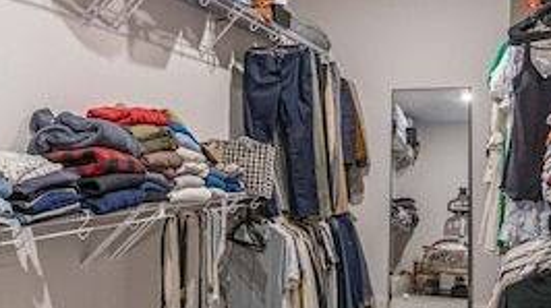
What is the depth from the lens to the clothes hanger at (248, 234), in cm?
361.3
